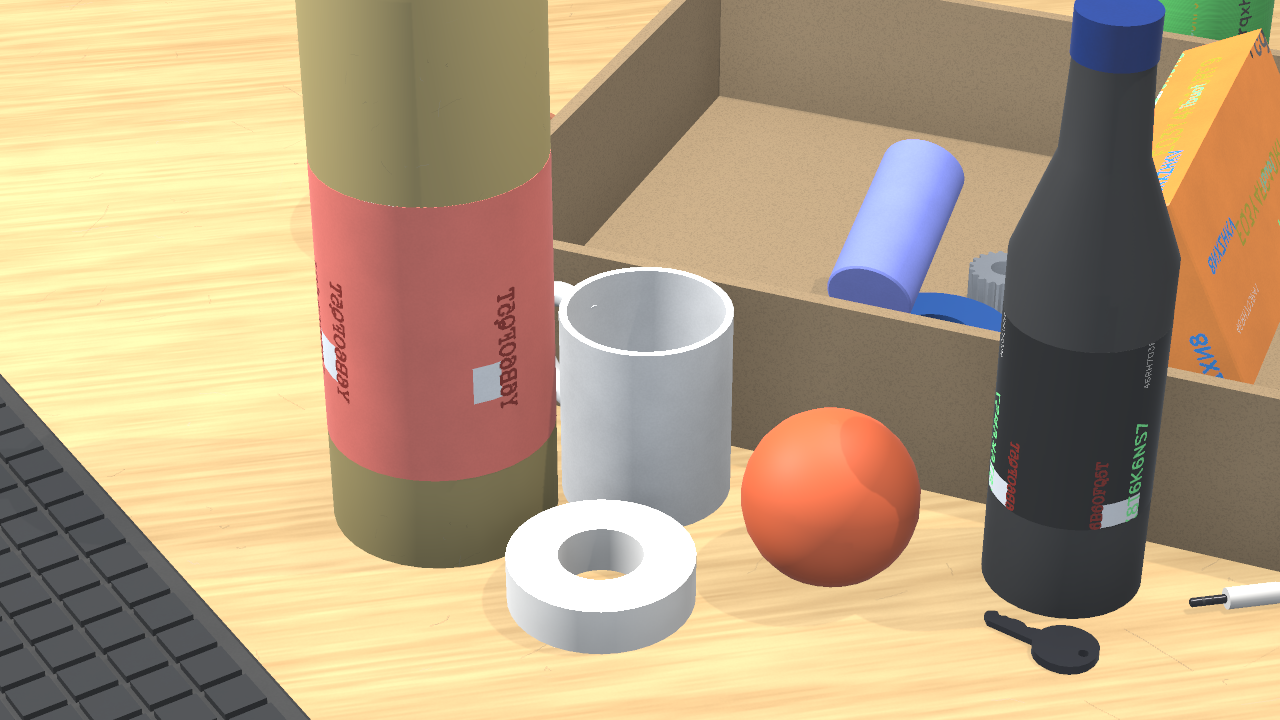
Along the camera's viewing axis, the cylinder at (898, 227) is 1082 mm out.
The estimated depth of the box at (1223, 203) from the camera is 1075 mm.
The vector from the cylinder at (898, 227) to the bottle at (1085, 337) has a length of 197 mm.
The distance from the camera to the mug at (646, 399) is 975 mm.
